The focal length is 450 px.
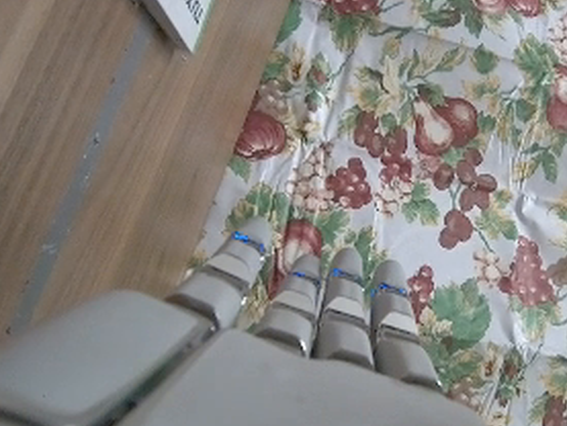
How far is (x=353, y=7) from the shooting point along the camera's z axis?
592 millimetres

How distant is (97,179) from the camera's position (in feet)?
1.06

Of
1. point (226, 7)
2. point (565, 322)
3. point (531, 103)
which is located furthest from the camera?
point (531, 103)

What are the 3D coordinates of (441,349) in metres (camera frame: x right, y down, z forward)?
(0.181, 0.147, 0.493)

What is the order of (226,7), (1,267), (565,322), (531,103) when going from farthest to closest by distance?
(531,103) → (565,322) → (226,7) → (1,267)

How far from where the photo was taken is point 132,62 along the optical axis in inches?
12.49

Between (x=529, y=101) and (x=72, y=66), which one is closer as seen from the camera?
(x=72, y=66)

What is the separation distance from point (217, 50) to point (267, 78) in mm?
162

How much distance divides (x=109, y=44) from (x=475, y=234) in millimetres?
417

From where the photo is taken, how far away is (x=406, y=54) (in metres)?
0.58

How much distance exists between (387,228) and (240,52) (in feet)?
0.77

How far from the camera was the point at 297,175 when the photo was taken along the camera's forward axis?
562 millimetres

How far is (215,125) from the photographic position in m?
0.49

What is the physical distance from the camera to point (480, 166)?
21.38 inches

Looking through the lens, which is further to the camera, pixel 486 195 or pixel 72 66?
pixel 486 195

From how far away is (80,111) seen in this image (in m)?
0.29

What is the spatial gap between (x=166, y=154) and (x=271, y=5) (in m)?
0.22

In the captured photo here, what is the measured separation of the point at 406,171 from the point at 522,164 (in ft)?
0.51

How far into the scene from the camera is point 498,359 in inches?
18.93

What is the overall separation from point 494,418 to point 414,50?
0.44 metres

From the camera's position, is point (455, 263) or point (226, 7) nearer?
point (226, 7)

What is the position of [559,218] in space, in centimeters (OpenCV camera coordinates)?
(35.7, 0.3, 52.2)

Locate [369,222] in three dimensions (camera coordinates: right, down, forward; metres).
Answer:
(0.105, 0.010, 0.544)
